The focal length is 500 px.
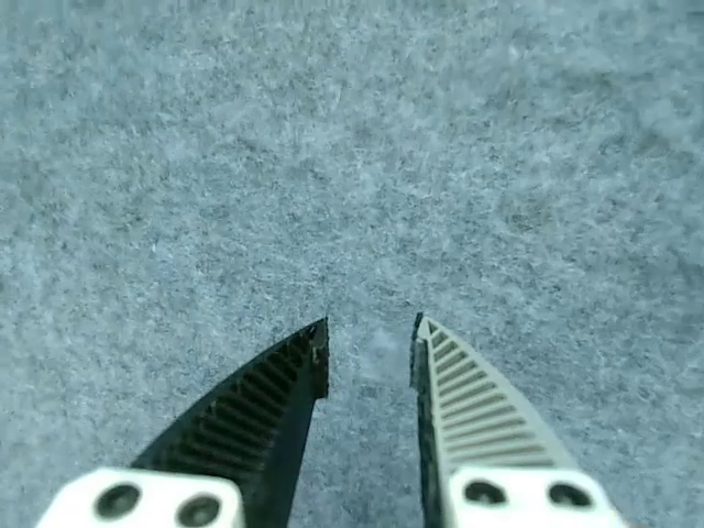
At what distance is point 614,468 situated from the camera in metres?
0.143

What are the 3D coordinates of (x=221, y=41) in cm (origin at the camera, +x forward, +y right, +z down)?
(15.4, -4.1, -6.9)

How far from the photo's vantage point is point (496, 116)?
13.8 cm

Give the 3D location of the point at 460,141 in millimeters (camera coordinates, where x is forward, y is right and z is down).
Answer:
(141, 31, -35)

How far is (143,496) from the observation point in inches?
2.80

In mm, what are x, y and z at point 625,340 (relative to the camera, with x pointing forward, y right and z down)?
(138, 75, 21)

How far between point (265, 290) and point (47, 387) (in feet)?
0.324

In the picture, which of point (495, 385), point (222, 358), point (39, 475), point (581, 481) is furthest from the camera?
point (39, 475)

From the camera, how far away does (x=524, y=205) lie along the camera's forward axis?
0.139 m

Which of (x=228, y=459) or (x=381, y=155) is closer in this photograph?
(x=228, y=459)

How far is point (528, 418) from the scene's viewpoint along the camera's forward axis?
90 millimetres

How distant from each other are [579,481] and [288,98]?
125 millimetres

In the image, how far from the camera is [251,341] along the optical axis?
16.5cm

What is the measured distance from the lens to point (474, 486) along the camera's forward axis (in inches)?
2.91

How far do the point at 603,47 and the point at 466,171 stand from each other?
4.6cm

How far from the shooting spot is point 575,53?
13.1cm

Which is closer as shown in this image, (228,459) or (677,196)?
(228,459)

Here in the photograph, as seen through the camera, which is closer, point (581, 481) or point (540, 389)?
point (581, 481)

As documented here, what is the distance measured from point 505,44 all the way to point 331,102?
0.166 ft

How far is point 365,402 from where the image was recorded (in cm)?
15.8

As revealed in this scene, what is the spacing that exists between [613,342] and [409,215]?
0.220ft

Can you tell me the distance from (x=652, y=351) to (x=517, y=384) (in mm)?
37

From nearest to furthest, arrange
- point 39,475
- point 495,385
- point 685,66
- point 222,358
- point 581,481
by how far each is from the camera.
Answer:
1. point 581,481
2. point 495,385
3. point 685,66
4. point 222,358
5. point 39,475
